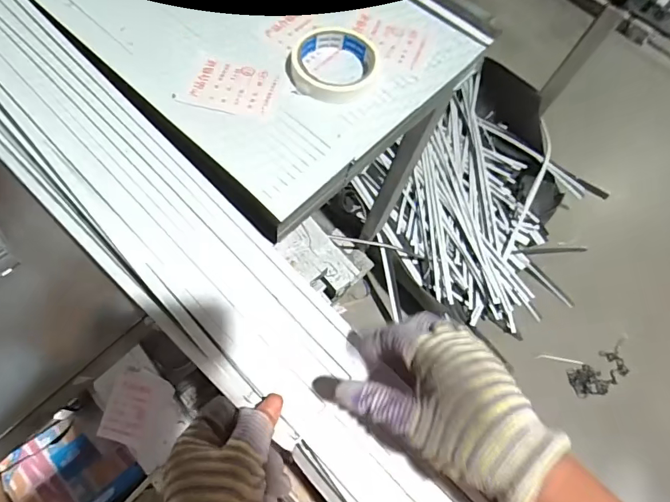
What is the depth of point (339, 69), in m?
0.448
